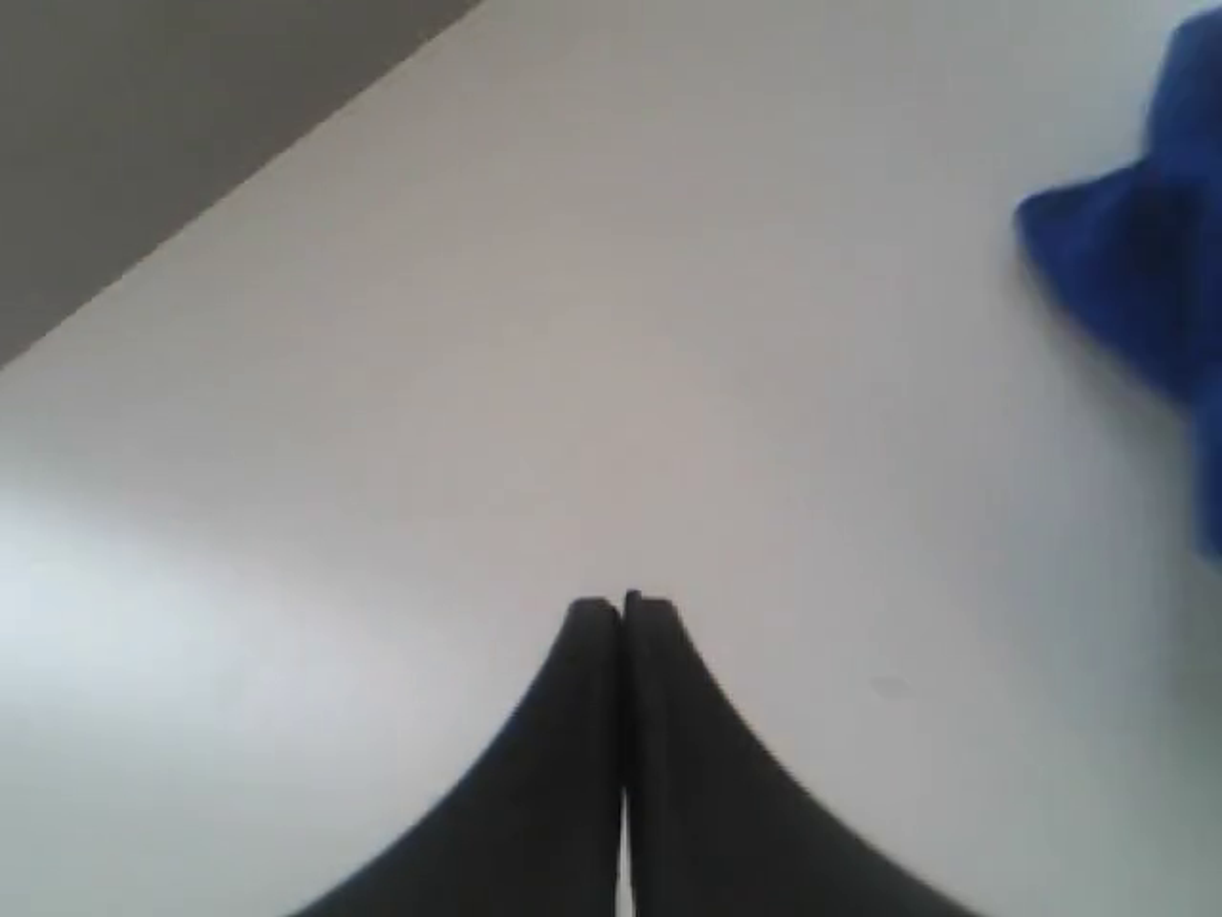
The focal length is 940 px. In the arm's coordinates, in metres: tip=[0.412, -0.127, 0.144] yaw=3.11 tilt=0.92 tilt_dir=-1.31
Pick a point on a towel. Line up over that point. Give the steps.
Towel: pixel (1121, 243)
Going straight down, the gripper lands at: (812, 801)
Offset right in the image ≈ 0.099 m
Offset up in the image ≈ 0.134 m
Image right, in the arm's axes = (cos(yaw), sin(yaw)) = (cos(3.11), sin(3.11)) = (-1.000, 0.032)
Image up, in the arm's axes = (-sin(yaw), cos(yaw)) = (-0.032, -1.000)
Move = offset right × image right + offset up × image up = 0.099 × (-1.000, 0.032) + 0.134 × (-0.032, -1.000) = (-0.103, -0.131) m
New position = tip + move = (0.412, -0.127) + (-0.103, -0.131) = (0.309, -0.258) m
Length of the move = √((-0.103)² + (-0.131)²) = 0.167 m
Lined up before moving (within 0.02 m)? 0.167 ≥ 0.02, so no
